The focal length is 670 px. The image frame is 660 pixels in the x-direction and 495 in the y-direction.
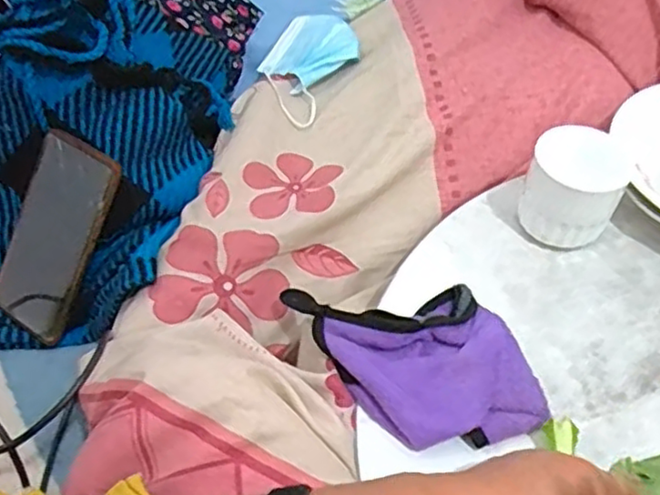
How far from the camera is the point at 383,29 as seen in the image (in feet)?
2.12

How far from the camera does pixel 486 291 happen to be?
479 millimetres

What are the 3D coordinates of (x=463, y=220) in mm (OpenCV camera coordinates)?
(103, -21, 522)

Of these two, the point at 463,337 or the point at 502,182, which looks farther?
the point at 502,182

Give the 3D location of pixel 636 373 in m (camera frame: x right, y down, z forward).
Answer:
(0.198, 0.082, 0.442)

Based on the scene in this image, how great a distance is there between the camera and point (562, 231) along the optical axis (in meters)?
0.49

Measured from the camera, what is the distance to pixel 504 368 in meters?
0.42

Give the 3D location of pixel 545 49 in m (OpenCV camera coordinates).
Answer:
(0.191, -0.176, 0.603)

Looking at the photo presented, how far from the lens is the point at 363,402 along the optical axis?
1.356ft

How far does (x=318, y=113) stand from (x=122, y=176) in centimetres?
17.9

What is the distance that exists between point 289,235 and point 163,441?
187 millimetres

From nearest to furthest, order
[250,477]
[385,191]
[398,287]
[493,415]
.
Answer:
1. [250,477]
2. [493,415]
3. [398,287]
4. [385,191]

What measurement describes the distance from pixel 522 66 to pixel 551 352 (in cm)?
26.7

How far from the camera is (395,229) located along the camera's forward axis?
53.5 centimetres

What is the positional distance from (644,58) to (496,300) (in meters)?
0.27

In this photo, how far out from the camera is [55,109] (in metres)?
0.52

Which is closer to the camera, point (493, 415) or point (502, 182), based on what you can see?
point (493, 415)

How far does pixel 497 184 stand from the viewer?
1.816 feet

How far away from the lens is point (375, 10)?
0.69 metres

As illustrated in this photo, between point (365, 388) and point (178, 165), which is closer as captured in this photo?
point (365, 388)

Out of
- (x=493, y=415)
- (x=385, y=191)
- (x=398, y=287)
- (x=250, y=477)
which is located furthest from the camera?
(x=385, y=191)

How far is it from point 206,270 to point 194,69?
204 millimetres

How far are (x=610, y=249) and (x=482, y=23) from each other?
0.802 ft
